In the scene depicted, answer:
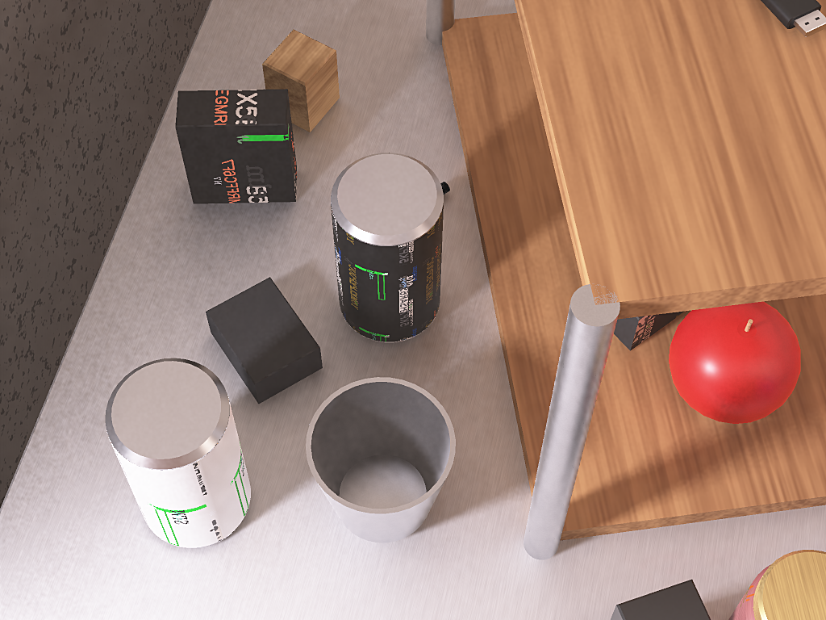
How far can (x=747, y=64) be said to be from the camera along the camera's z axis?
64.7cm

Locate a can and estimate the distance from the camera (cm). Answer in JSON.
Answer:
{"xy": [180, 451], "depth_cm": 71.5}

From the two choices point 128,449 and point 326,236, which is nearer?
point 128,449

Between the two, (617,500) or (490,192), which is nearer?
(617,500)

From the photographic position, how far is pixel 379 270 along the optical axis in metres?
0.808

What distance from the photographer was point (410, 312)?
0.857 m

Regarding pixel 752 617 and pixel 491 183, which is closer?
pixel 752 617

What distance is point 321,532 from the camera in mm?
822

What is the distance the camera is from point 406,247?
791 millimetres

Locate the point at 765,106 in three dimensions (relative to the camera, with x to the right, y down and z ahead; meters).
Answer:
(0.163, -0.094, 0.634)

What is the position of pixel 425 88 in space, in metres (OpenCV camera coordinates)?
(0.009, -0.160, 0.995)

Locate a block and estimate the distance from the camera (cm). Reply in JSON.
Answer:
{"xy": [304, 77], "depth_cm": 93.1}

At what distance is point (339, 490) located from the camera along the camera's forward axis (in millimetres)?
831

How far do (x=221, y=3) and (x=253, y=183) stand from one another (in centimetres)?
18.8

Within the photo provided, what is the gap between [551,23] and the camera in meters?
0.660

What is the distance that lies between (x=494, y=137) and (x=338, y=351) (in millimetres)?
193

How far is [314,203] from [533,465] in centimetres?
24.6

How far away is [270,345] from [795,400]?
1.074 ft

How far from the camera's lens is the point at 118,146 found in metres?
1.205
